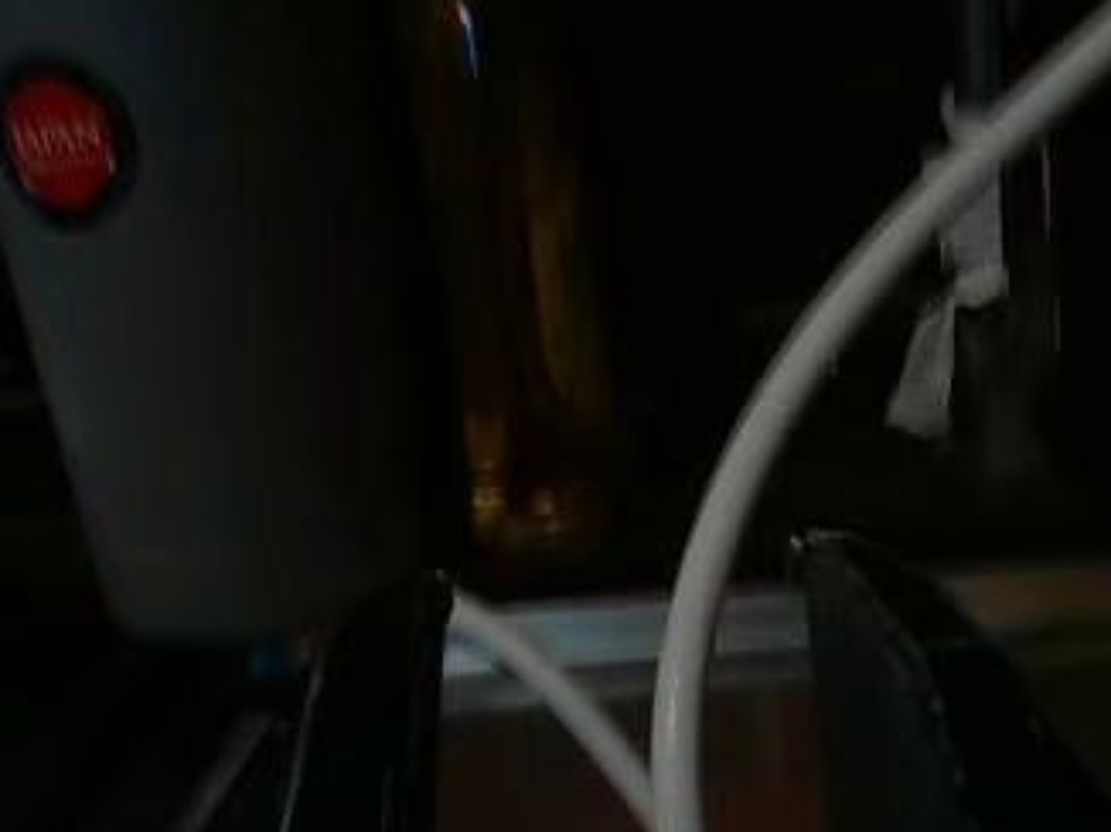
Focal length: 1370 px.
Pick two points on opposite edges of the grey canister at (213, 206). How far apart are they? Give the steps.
True size ≈ 12.0 cm
Edge pixels: (7, 264), (388, 158)
Size in pixels = √((388 - 7)² + (264 - 158)²) = 395 px
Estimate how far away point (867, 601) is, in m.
0.094
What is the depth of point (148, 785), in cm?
39.3
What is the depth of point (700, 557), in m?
0.307
